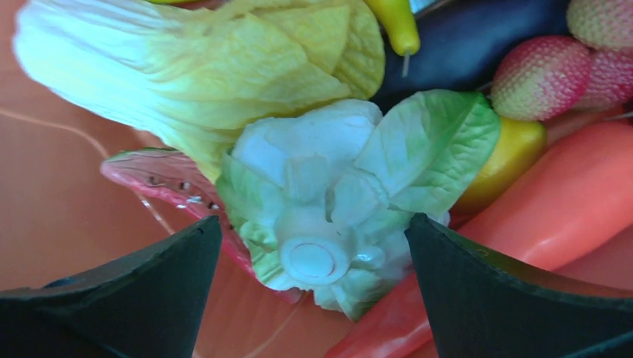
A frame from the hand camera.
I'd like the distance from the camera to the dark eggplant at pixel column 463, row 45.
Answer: I'd say 16.1 cm.
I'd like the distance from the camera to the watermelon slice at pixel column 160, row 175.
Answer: I'd say 20.9 cm.
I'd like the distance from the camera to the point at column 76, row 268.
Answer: I'd say 17.7 cm.
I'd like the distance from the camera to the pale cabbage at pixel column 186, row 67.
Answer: I'd say 15.1 cm.
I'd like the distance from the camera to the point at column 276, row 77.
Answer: I'd say 14.4 cm.
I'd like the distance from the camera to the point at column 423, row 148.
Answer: I'd say 14.2 cm.
